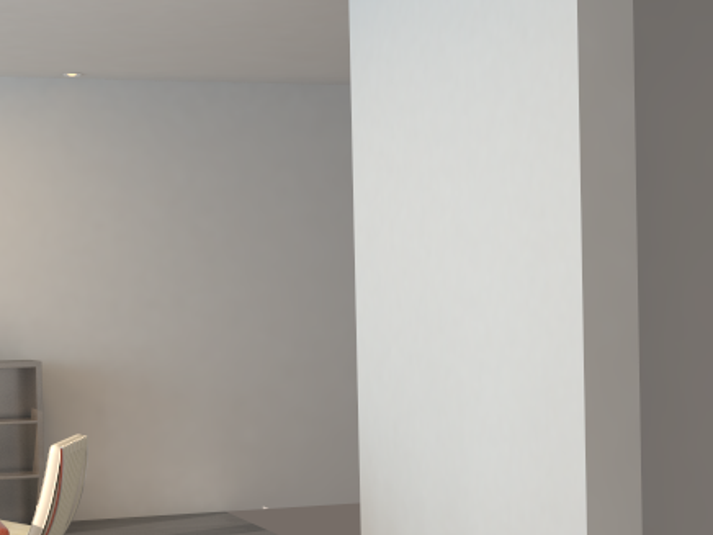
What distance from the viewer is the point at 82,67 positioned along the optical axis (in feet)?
32.4

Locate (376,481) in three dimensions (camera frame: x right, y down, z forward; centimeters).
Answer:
(10, 104, 700)

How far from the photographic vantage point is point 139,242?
10405 mm

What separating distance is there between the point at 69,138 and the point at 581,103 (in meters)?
5.82

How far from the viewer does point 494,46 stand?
579 cm

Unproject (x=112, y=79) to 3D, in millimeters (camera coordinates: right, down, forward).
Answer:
(-1750, -1343, 10377)

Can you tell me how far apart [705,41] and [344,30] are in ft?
9.50

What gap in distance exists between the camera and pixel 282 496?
10703 mm

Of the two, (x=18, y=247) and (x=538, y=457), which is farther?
(x=18, y=247)

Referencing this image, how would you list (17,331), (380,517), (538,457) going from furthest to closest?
(17,331) → (380,517) → (538,457)

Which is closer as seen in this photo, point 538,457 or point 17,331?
point 538,457

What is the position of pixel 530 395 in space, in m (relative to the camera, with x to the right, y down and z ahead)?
(0.65, 0.48, 5.51)

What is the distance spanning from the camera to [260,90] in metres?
10.8

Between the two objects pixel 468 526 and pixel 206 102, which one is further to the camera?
pixel 206 102

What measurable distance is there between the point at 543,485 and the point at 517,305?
70 cm

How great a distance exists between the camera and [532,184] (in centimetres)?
550

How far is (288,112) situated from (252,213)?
807 millimetres

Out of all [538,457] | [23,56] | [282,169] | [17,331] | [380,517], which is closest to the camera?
[538,457]

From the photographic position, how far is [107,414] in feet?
33.7

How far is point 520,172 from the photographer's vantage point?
558 centimetres

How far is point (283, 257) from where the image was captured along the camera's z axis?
35.4 feet

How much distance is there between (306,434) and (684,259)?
4.82 metres

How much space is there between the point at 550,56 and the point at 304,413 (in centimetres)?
583
